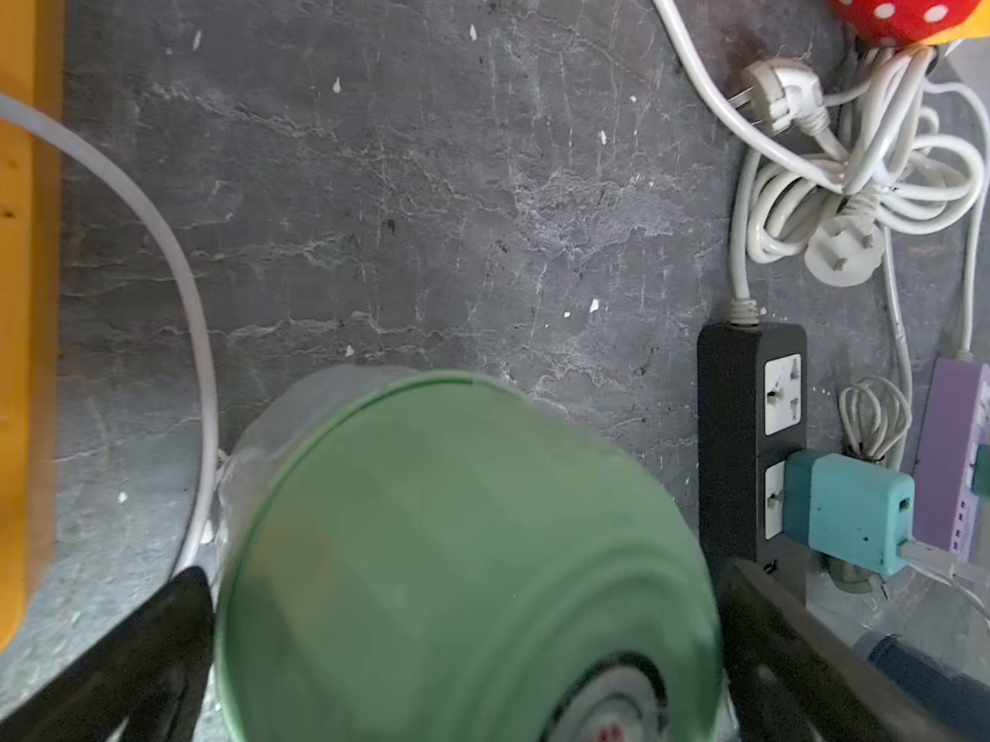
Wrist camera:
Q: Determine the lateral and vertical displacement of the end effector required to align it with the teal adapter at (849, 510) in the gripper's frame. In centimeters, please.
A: 17.5 centimeters to the right; 9.1 centimeters down.
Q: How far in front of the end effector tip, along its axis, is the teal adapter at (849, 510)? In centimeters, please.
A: Around 10.6 centimeters.
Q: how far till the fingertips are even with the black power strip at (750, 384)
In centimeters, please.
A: Around 14.0 centimeters.
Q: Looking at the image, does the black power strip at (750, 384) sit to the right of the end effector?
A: Yes.
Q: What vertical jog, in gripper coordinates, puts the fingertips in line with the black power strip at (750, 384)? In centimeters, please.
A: 5.0 centimeters down.
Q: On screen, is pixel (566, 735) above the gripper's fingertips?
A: No.
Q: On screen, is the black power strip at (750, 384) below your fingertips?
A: No.
